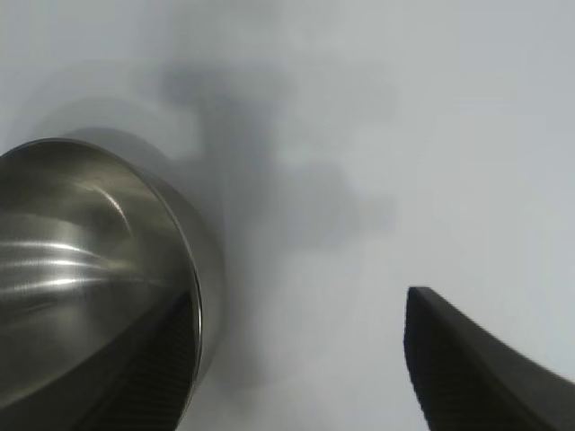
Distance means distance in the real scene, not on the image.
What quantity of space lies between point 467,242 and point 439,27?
13.2 cm

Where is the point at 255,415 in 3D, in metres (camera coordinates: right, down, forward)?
(-0.023, 0.139, 0.306)

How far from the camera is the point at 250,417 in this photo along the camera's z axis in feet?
1.007

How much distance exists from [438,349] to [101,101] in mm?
334

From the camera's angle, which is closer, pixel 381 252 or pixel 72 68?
pixel 381 252

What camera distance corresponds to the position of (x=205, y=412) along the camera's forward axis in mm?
317

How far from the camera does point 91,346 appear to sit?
33.3 centimetres

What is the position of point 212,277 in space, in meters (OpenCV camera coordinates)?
(-0.046, 0.042, 0.272)

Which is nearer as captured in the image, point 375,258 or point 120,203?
point 375,258

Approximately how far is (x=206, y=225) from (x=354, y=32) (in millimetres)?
163

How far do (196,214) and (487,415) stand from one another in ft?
0.858

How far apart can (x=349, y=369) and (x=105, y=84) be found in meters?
0.274

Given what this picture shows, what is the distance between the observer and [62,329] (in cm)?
33.1

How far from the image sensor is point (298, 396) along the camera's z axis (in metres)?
0.298

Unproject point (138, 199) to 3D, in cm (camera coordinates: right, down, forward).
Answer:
(-11.1, -0.4, 33.8)

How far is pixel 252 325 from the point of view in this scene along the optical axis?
310 millimetres

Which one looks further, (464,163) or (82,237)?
(82,237)

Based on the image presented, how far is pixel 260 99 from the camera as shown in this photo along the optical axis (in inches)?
12.51

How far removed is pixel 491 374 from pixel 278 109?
257 mm

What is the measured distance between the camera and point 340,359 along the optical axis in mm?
291

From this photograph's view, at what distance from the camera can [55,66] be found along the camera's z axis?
14.74 inches
